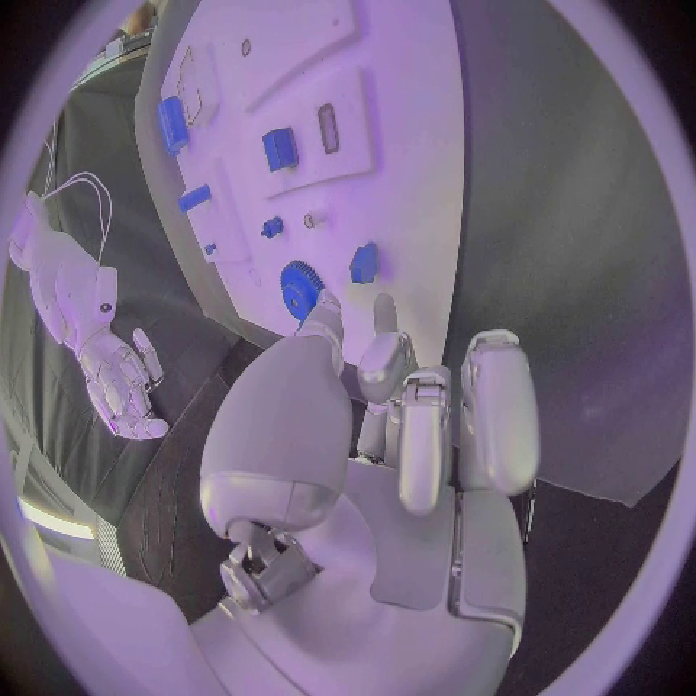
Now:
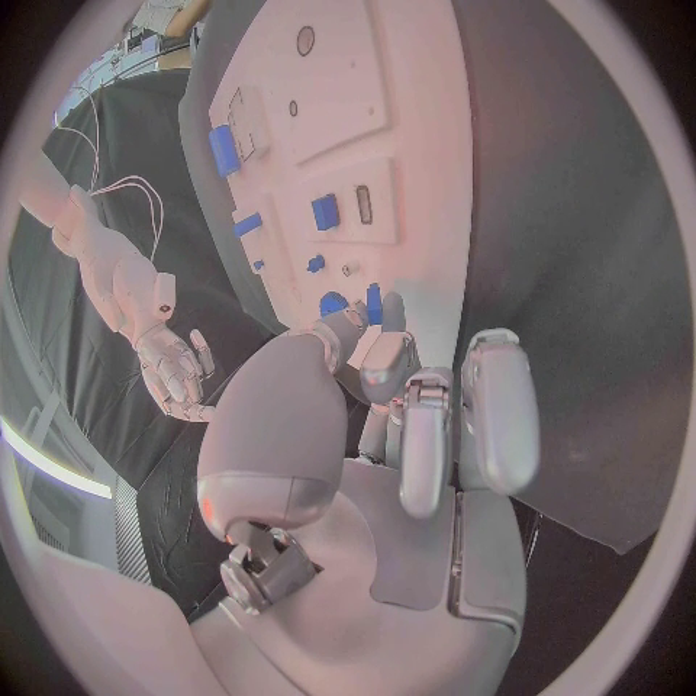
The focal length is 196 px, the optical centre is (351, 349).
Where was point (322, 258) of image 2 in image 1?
[280, 219]
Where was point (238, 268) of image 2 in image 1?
[193, 263]
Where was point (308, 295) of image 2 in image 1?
[266, 273]
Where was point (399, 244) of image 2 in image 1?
[374, 171]
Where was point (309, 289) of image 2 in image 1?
[267, 264]
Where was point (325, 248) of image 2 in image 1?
[282, 202]
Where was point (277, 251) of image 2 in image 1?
[229, 225]
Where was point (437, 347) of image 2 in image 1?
[429, 302]
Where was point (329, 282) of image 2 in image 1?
[290, 246]
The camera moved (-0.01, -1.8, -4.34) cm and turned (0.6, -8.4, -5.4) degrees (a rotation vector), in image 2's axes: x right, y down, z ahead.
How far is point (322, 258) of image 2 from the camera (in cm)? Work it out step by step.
Same point in image 1: (280, 219)
Lens distortion: too large to triangulate
Depth ≈ 21.4 cm
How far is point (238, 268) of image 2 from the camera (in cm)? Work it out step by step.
Same point in image 1: (193, 263)
Lens distortion: too large to triangulate
Depth ≈ 49.4 cm
